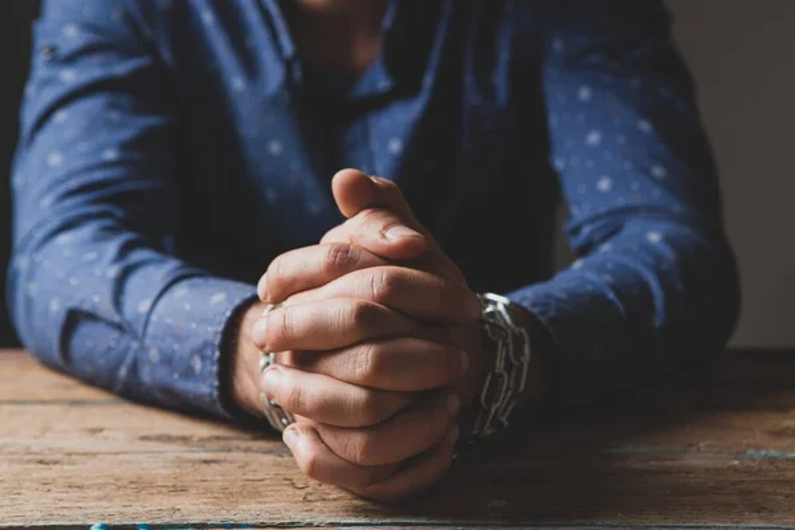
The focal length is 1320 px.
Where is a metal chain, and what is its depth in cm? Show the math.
Pixel: (504, 366)
Endpoints: (494, 433), (506, 298)
Size in the image = √((506 - 494)² + (433 - 298)²) = 136 px
Physical size ≈ 6.3 cm
Distance from the camera = focal length · physical size / size in the image = 1320 · 6.3 / 136 = 61.1 cm
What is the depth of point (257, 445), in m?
0.610
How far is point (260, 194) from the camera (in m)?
0.828
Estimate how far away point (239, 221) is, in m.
0.839
